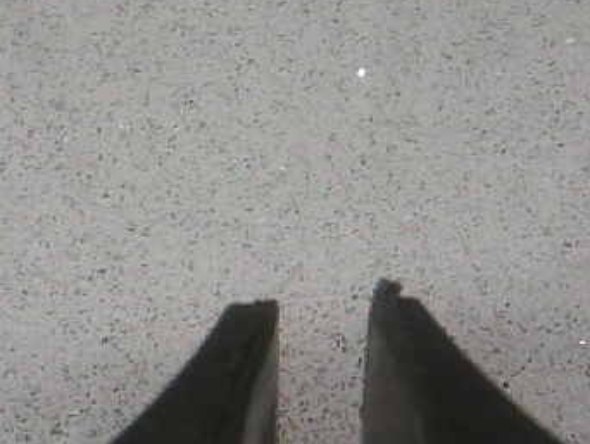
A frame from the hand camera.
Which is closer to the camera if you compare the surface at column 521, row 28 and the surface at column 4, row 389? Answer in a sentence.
That's the surface at column 4, row 389.

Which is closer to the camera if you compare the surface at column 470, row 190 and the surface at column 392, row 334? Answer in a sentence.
That's the surface at column 392, row 334.

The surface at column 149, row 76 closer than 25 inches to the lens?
Yes

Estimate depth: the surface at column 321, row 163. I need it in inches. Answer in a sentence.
The surface at column 321, row 163 sits about 15.0 inches away.

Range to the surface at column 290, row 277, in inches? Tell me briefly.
About 14.2 inches.

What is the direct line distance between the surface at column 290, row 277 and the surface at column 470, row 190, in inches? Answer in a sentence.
It comes to 3.5 inches.

